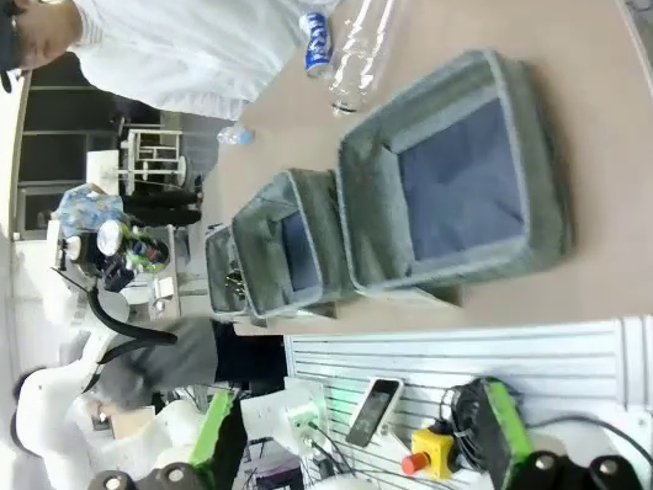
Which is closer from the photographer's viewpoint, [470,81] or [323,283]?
[470,81]

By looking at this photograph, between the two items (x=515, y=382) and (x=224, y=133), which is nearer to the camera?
(x=515, y=382)

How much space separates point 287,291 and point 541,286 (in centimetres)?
59.2

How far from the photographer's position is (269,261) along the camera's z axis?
953mm

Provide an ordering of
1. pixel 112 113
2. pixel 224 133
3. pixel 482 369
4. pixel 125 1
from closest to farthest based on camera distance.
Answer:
pixel 482 369 < pixel 125 1 < pixel 224 133 < pixel 112 113

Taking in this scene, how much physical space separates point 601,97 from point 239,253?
735mm

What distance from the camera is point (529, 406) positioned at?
0.58m

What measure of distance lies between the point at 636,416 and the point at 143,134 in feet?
17.74

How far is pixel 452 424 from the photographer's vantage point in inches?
27.42

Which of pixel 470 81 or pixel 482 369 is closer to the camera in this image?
pixel 470 81

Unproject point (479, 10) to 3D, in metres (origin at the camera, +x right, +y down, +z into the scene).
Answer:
(0.187, -0.297, 0.478)

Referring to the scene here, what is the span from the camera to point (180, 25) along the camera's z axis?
870mm

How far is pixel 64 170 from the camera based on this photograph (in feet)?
17.52

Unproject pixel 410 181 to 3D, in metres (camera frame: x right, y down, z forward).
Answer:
(0.116, -0.088, 0.600)

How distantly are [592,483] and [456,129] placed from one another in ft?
1.60

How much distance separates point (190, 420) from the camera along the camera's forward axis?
0.98 meters

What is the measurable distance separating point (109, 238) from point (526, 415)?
700mm

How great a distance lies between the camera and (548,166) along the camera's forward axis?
0.38 meters

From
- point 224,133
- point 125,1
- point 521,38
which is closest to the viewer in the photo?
point 521,38

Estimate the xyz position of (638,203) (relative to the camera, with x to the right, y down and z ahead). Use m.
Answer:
(0.283, -0.042, 0.332)

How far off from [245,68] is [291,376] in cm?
87.0

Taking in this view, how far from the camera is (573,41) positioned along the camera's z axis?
0.37m

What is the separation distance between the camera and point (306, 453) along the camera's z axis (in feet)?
3.56
